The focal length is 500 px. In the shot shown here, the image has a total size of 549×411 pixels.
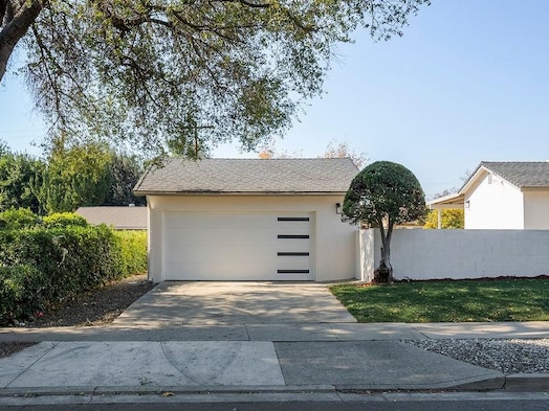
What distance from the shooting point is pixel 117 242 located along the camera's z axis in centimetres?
1748

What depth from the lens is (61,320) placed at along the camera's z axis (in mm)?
10000

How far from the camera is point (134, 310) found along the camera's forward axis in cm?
1111

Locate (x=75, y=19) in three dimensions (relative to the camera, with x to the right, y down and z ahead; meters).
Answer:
(-3.96, -3.72, 9.90)

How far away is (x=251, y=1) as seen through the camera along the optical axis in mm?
10372

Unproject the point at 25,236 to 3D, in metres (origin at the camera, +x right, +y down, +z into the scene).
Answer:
(-5.54, 0.70, 11.00)

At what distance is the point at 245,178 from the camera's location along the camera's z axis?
56.7 feet

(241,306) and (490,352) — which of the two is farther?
(241,306)

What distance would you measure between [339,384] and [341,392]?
18 cm

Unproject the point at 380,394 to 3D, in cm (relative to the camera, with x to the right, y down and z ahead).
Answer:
(124, 222, 595)

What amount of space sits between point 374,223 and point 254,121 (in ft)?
14.9

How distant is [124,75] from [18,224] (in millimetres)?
12527

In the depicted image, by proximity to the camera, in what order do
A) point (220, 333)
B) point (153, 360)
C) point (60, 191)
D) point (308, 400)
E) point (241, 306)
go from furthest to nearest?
1. point (60, 191)
2. point (241, 306)
3. point (220, 333)
4. point (153, 360)
5. point (308, 400)

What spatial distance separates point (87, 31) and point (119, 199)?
45.3m

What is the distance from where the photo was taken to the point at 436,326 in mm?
9358

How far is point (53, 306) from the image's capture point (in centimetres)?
1108

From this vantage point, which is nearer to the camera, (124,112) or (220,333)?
(220,333)

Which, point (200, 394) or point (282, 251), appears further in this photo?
point (282, 251)

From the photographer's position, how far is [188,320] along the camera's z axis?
32.7 ft

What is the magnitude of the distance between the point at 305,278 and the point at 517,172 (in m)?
10.4

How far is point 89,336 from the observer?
8379 mm

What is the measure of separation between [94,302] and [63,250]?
5.07 ft

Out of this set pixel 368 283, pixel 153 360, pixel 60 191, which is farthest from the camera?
pixel 60 191
